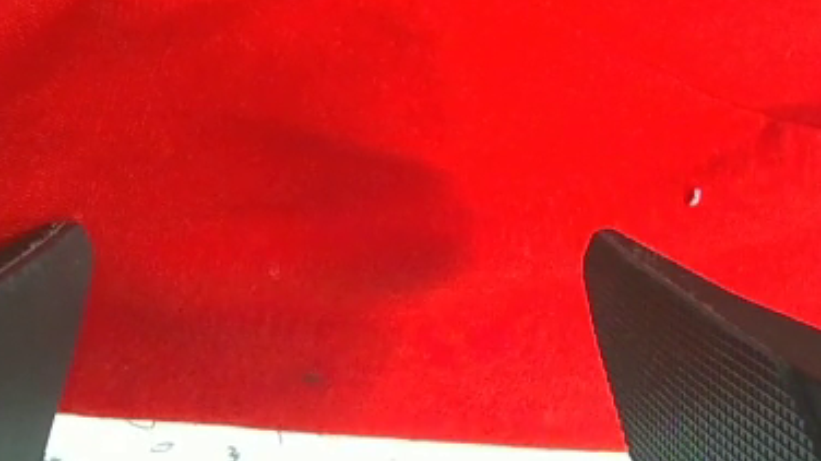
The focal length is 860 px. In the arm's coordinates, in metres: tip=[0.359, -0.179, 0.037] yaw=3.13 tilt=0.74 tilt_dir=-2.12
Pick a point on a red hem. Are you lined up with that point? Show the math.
Red hem: at (311, 335)
Going straight down, the gripper lands at: (280, 209)
Error right in the image ~ 0.006 m
Error up in the image ~ -0.028 m
Image right, in the arm's axes = (cos(yaw), sin(yaw)) = (cos(3.13), sin(3.13)) = (-1.000, 0.012)
Image up, in the arm's axes = (-sin(yaw), cos(yaw)) = (-0.012, -1.000)
Move = error right * image right + error up * image up = 0.006 * (-1.000, 0.012) + (-0.028) * (-0.012, -1.000) = (-0.006, 0.028) m
New position = tip + move = (0.359, -0.179) + (-0.006, 0.028) = (0.353, -0.151) m
Length of the move = sqrt((-0.006)**2 + 0.028**2) = 0.029 m
Lined up (within 0.02 m)? 0.029 >= 0.02, so no
